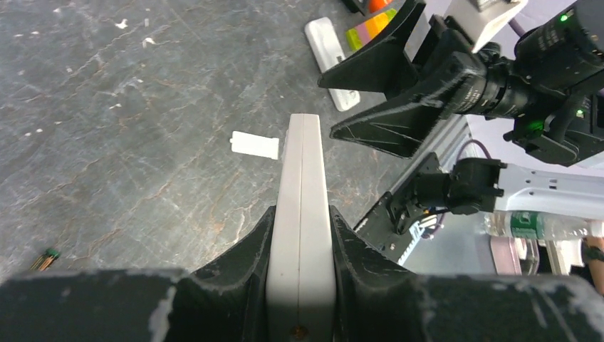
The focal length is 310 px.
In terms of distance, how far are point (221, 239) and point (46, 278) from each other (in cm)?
31.3

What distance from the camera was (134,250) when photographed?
0.278 m

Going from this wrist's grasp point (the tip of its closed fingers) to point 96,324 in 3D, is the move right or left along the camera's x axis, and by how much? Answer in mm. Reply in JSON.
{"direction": "left", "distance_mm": 19}

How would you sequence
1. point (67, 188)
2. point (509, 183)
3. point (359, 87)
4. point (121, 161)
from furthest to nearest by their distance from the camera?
point (509, 183)
point (359, 87)
point (121, 161)
point (67, 188)

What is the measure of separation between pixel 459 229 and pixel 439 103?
561 mm

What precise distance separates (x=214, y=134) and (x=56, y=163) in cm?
13.9

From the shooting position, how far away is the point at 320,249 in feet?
0.298

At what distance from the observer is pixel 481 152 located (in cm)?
78.8

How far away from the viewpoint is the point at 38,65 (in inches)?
9.50

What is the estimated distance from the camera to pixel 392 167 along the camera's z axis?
0.550 m

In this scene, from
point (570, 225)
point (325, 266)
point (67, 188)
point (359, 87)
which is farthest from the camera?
point (570, 225)

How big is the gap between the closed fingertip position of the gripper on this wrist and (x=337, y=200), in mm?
310

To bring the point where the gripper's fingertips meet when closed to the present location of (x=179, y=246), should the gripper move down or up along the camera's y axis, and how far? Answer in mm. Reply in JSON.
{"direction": "down", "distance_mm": 56}

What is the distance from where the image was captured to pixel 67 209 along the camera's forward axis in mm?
248

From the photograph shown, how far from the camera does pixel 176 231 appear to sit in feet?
0.996

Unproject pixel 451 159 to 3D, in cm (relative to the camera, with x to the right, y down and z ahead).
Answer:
(33.3, -2.8, 70.5)

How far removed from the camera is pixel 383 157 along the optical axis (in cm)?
53.4

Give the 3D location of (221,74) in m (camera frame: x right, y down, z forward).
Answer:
(-0.095, -0.109, 0.344)

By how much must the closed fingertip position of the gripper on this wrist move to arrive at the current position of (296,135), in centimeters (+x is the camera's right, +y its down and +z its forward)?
(-0.4, -3.9, 2.1)

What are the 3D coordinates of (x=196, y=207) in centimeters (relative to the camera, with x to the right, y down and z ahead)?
(-11.4, 3.7, 31.8)

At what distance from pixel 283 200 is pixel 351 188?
1.208 ft

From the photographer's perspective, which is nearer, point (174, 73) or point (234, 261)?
point (234, 261)

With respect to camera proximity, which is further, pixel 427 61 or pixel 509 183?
pixel 509 183

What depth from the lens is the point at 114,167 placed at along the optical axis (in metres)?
0.272

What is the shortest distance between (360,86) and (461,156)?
0.516m
